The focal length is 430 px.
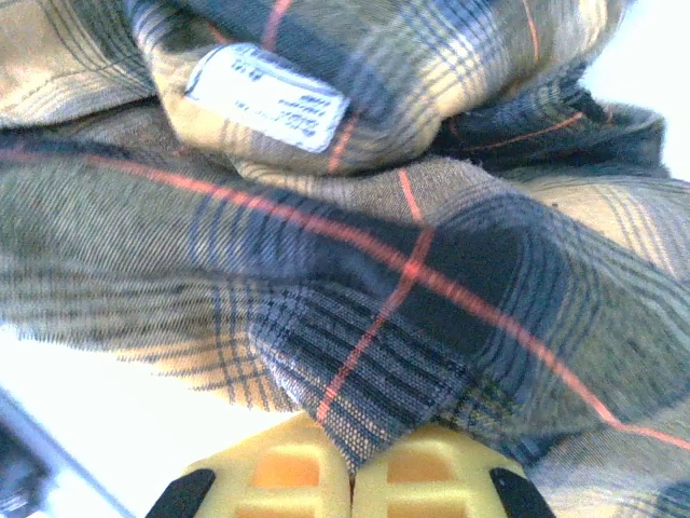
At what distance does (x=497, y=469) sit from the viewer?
0.063m

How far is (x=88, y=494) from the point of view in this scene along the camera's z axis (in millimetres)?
333

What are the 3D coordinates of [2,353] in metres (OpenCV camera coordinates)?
(-0.310, 0.081, 0.379)

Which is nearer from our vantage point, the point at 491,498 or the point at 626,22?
the point at 491,498

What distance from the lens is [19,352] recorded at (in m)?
0.370

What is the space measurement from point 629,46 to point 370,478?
22.6 centimetres

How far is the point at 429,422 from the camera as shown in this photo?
74 millimetres

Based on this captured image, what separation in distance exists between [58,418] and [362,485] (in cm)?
39.2

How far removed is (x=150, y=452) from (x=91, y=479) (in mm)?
69

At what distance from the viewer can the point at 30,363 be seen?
36.5 centimetres

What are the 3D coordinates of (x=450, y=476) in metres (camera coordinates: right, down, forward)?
(0.016, 0.032, 0.064)

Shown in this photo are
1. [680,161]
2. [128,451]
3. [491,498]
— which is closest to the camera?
[491,498]

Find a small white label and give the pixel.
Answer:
[267,99]

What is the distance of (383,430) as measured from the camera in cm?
7.0

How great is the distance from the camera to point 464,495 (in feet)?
0.189

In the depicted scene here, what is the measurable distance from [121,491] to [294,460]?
0.335m

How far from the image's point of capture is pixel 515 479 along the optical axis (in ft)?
0.199

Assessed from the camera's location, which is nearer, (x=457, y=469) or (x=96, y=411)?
(x=457, y=469)
